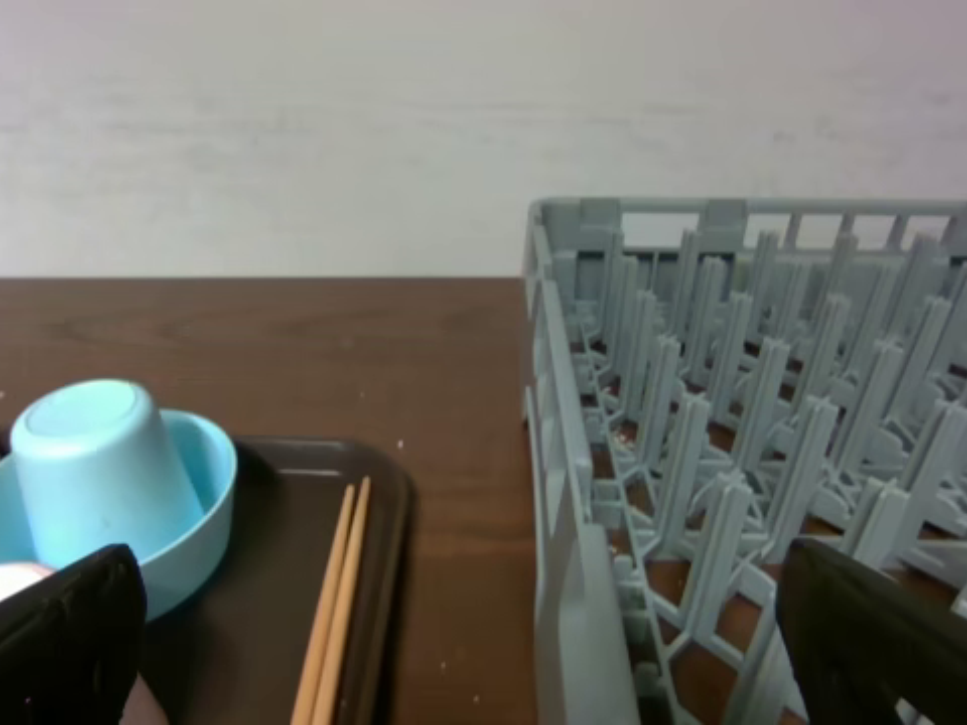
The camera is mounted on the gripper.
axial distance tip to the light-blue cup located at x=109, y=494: 14.6 cm
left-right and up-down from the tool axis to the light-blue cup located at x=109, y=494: Left 13.8 cm, then down 9.0 cm
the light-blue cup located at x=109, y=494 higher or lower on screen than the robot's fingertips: Higher
